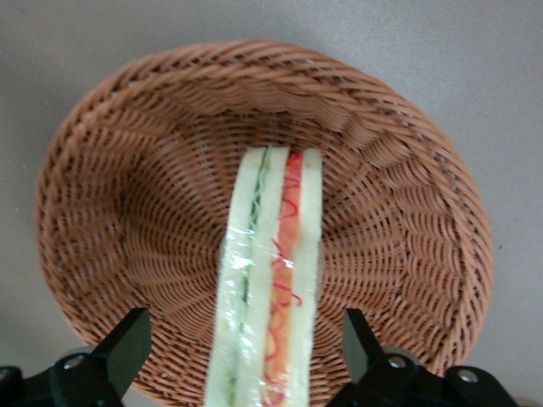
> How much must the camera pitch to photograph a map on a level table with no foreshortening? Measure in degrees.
23°
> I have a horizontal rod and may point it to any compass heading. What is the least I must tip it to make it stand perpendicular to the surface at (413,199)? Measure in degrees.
27°
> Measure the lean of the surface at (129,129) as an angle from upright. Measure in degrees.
29°
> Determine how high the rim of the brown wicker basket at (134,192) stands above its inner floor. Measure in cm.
5 cm
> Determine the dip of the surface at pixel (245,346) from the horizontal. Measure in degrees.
42°
